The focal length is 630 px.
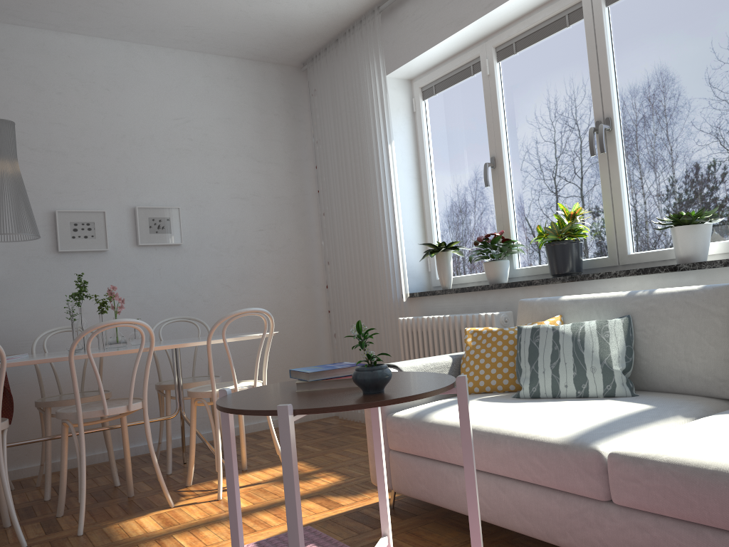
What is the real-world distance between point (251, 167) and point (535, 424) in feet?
11.6

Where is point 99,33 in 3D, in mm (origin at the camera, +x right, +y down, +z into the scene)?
(-1827, -1726, 4349)

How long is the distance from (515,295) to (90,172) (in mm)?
2943

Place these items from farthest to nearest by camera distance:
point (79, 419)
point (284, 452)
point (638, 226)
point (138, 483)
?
point (138, 483) > point (638, 226) > point (79, 419) > point (284, 452)

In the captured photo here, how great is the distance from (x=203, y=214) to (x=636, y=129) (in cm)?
302

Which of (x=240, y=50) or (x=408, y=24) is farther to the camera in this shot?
(x=240, y=50)

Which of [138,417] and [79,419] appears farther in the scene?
[138,417]

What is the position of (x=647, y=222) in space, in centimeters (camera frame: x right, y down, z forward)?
(138, -30, 308)

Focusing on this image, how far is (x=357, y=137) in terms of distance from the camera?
454cm

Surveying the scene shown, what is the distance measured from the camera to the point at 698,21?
9.25 ft

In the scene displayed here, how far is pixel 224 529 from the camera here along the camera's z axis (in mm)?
2643

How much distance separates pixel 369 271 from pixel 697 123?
230 centimetres

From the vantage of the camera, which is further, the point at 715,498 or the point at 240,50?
the point at 240,50

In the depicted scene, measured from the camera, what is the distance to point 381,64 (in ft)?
13.9

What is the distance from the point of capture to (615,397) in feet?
7.48

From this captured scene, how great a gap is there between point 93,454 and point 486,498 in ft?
9.96

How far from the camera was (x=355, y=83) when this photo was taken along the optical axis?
4519 mm

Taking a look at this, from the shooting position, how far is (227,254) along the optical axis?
15.7 ft

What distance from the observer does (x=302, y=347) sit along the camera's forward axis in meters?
5.08

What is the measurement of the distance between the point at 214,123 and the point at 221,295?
4.31ft

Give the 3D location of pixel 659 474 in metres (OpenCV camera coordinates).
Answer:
(0.74, 0.48, 1.59)

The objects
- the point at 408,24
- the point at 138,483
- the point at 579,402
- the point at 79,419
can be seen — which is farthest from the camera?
the point at 408,24

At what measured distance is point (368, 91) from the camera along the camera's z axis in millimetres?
4393
